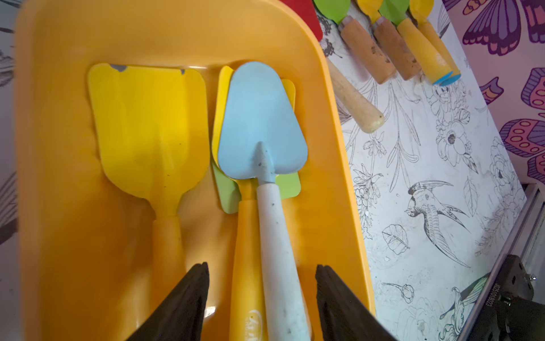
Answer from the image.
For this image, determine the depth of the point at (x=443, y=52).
It's about 11.2in away.
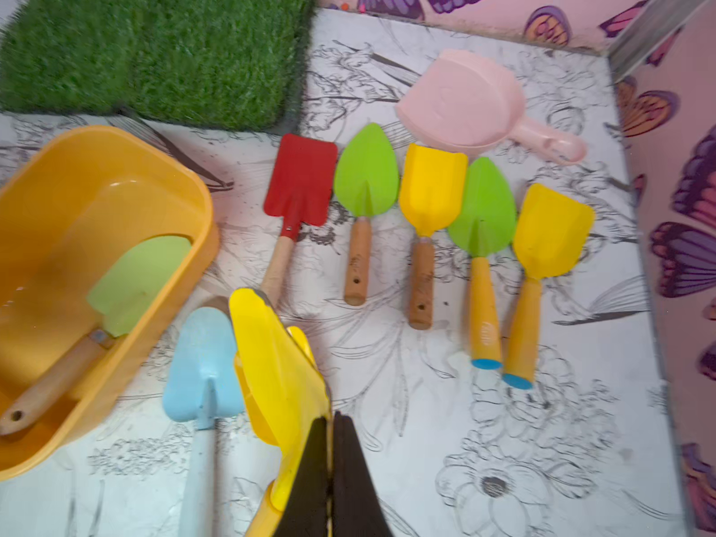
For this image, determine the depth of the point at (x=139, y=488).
It's about 9.2in away.
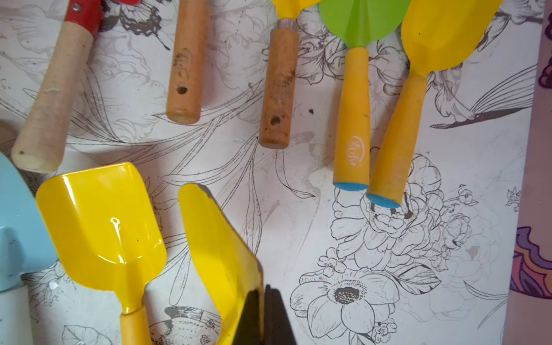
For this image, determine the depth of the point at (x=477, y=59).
It's about 9.2in away.
